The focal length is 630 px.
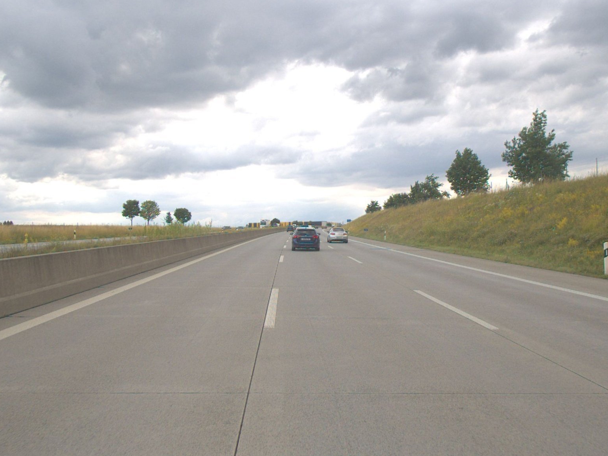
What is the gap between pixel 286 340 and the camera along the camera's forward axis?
27.8ft

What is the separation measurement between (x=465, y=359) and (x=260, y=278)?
11.6 metres

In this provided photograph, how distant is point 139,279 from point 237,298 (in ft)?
18.8

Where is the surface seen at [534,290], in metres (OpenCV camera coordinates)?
(5.63, 1.46, 15.45)

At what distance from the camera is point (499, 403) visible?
18.4 feet

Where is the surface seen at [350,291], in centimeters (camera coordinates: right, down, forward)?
(111, 143, 1498)

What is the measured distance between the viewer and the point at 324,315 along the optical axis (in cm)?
1081

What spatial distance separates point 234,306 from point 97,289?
4.74 meters

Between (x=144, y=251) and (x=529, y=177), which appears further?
(x=529, y=177)

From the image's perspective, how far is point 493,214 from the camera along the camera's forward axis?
53.2 m

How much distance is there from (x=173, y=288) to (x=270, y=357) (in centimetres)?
856

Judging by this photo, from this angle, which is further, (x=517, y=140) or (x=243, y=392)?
(x=517, y=140)

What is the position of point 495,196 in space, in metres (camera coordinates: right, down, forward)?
(17.83, -2.76, 58.70)

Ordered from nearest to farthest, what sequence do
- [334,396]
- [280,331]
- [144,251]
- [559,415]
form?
[559,415] → [334,396] → [280,331] → [144,251]

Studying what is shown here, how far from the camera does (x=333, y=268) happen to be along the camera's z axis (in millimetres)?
22747

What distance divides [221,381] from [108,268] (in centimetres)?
1146

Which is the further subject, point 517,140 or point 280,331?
point 517,140

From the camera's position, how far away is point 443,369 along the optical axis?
676 centimetres

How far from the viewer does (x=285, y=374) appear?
6582mm

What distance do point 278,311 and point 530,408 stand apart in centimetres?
640

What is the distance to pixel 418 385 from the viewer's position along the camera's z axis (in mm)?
6149

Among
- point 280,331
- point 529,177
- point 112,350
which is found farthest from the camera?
point 529,177

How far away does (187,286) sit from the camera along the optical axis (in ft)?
52.2
